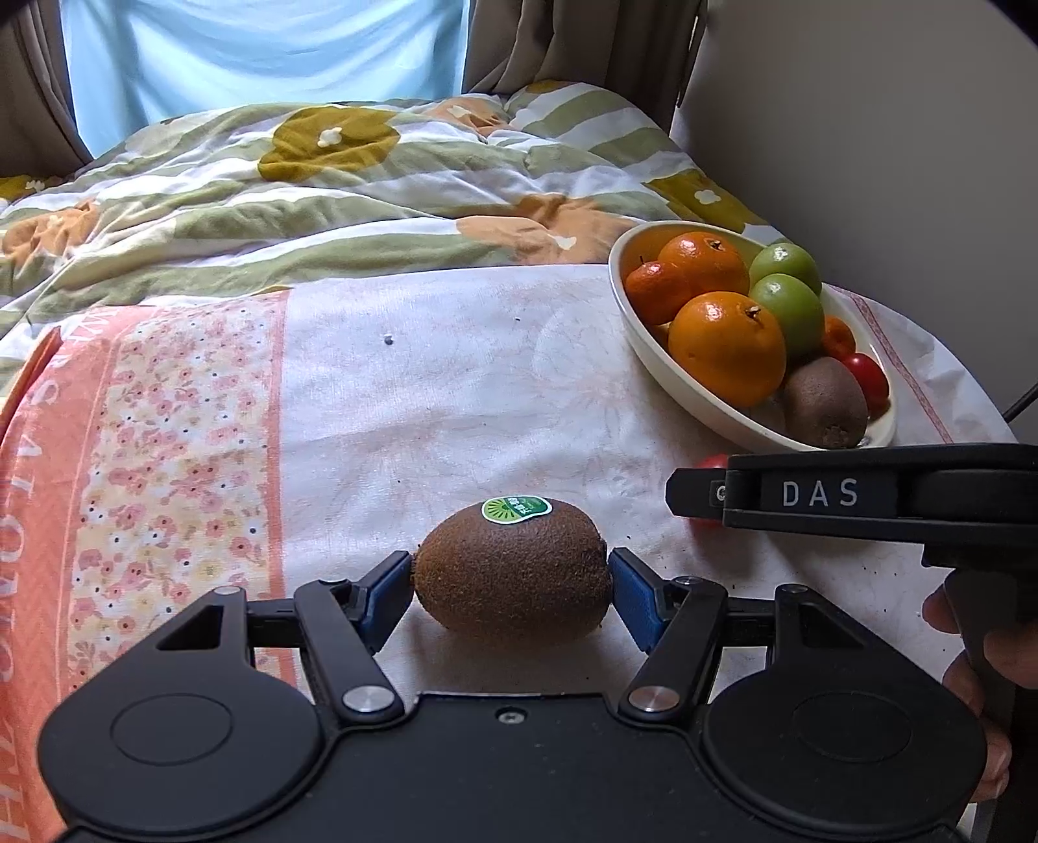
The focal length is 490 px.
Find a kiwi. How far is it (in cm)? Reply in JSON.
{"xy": [535, 581], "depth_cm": 12.7}
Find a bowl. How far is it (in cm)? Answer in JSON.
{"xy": [643, 241], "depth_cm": 27.5}
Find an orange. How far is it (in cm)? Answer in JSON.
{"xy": [722, 338], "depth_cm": 20.3}
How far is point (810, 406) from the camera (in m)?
0.210
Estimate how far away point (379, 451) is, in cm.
20.2
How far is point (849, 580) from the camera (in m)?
0.196
